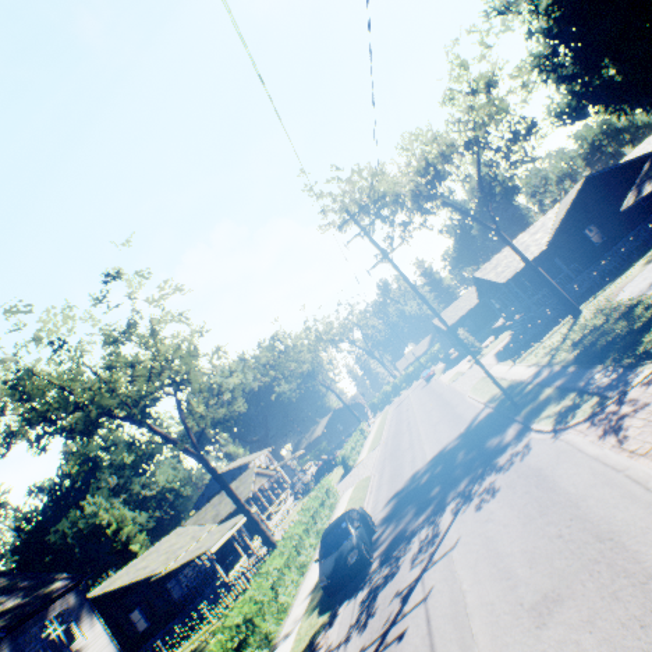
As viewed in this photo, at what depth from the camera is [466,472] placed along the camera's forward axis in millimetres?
17293

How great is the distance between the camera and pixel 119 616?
37.1 meters

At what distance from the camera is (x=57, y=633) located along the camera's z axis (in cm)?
2329

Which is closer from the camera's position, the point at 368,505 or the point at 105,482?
the point at 368,505

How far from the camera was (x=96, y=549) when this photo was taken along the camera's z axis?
69.6m

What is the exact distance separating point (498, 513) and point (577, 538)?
3717mm

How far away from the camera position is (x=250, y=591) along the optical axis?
1830 cm

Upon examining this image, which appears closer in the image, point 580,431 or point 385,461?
point 580,431

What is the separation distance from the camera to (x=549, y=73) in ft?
125

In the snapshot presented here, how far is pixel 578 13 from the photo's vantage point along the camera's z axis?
3534 cm

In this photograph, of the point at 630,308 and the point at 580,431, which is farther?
the point at 630,308

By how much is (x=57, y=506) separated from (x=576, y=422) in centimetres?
8088

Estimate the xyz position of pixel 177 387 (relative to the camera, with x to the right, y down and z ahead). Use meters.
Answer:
(-11.07, 4.59, 35.61)

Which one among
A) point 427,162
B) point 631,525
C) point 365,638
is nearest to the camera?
point 631,525

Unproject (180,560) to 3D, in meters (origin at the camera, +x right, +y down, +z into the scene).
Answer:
(-11.24, 18.44, 37.80)

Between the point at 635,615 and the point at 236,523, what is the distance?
1536 inches

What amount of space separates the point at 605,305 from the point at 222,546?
41324 mm

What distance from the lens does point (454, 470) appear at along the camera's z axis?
61.4 feet

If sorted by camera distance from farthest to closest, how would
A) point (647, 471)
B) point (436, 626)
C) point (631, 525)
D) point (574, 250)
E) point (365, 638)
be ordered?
point (574, 250)
point (365, 638)
point (436, 626)
point (647, 471)
point (631, 525)

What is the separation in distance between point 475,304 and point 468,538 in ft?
171

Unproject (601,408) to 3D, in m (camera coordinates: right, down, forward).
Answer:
(8.12, 2.42, 12.55)

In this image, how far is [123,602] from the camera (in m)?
37.2

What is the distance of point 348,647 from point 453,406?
72.1ft
